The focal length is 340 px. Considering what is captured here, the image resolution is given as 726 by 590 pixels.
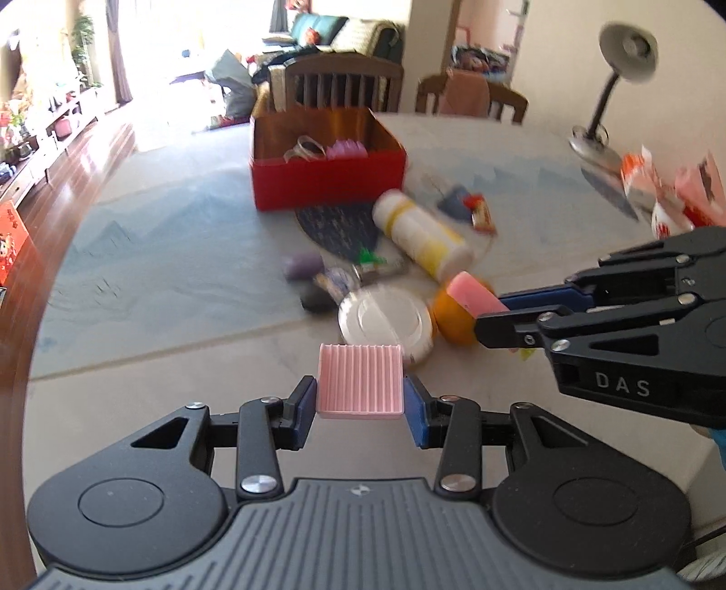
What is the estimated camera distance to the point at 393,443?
0.721 feet

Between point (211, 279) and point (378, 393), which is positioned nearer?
point (378, 393)

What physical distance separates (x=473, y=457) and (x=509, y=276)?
1.022 feet

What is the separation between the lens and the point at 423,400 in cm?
11.7

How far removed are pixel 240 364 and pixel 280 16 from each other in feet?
16.194

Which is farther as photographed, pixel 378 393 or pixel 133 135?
pixel 133 135

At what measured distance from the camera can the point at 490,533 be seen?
0.045 m

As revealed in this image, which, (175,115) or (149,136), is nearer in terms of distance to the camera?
(149,136)

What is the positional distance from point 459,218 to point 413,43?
6.665 feet

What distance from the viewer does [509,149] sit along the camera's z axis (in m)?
0.594

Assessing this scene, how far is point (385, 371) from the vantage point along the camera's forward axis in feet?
0.531

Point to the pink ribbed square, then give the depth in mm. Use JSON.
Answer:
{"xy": [361, 384], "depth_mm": 158}

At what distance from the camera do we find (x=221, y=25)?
307.8cm

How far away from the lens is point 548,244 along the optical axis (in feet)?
1.276

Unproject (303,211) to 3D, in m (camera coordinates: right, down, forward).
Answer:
(-0.065, -0.105, 0.384)

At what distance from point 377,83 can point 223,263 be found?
1.162 m

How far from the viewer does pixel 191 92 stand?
2570mm

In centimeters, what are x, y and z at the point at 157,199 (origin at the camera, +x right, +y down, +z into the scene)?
(-27.5, -14.0, 39.1)
